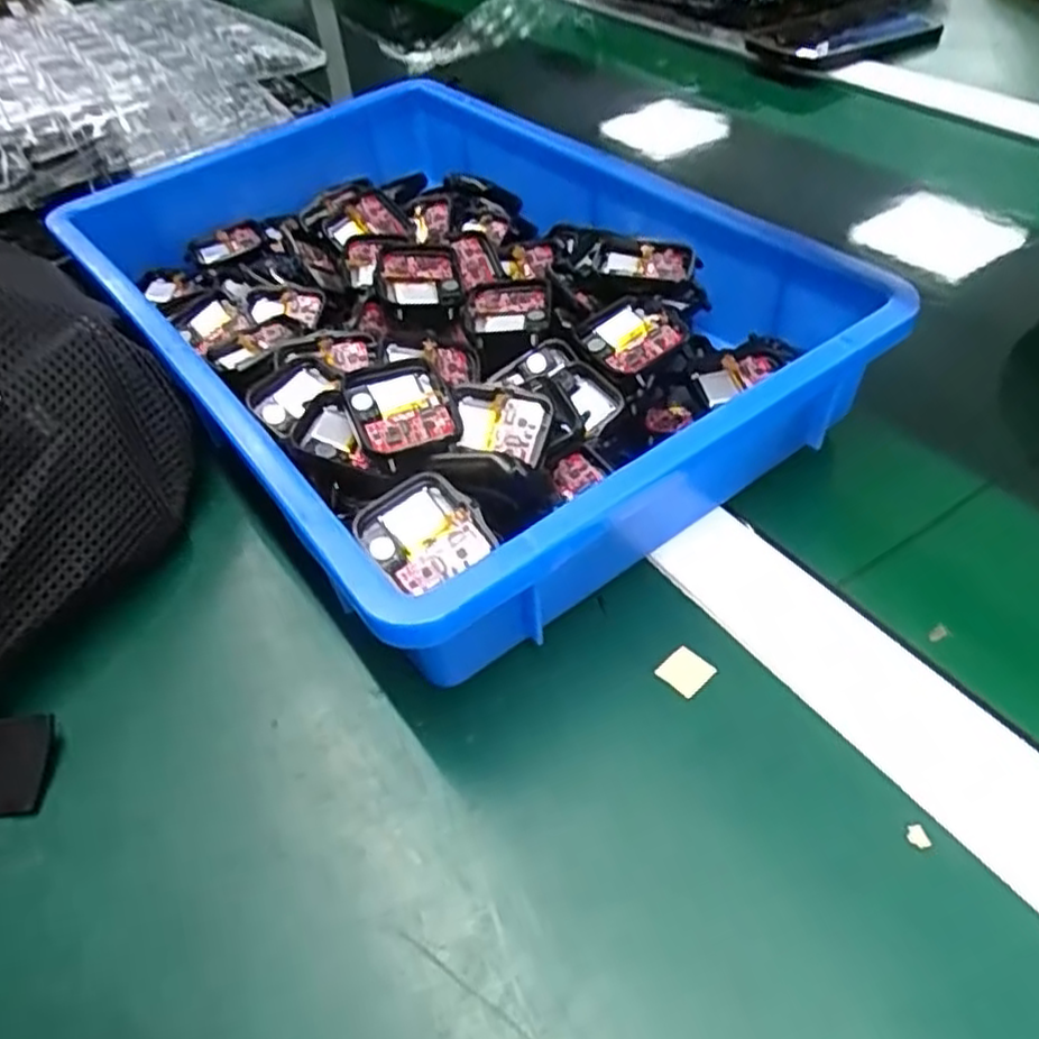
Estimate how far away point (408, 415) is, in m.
0.292
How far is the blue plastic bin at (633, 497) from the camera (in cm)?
40.4
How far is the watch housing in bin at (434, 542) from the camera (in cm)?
26.7
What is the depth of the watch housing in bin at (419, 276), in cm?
36.2
